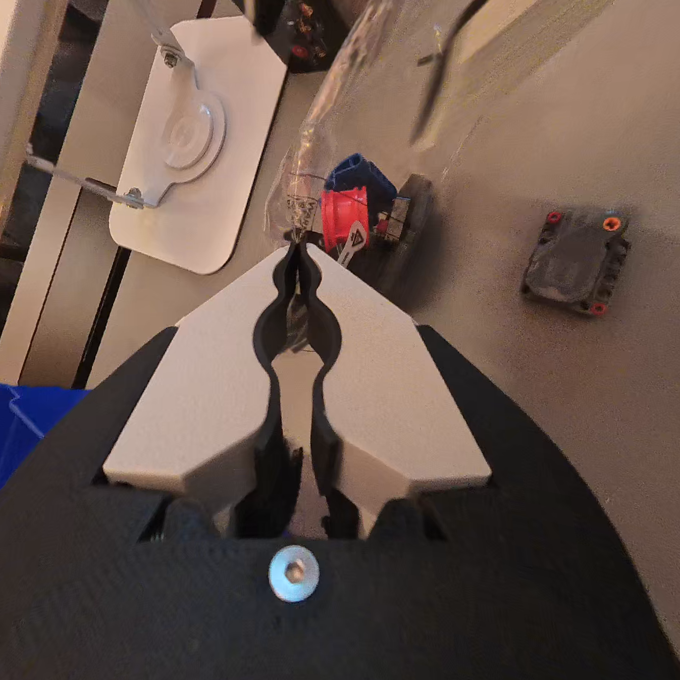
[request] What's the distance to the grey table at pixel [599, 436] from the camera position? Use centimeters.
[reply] ~23.2 cm
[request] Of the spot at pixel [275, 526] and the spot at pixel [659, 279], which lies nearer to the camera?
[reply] the spot at pixel [659, 279]
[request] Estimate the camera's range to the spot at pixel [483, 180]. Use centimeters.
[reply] ~25.0 cm
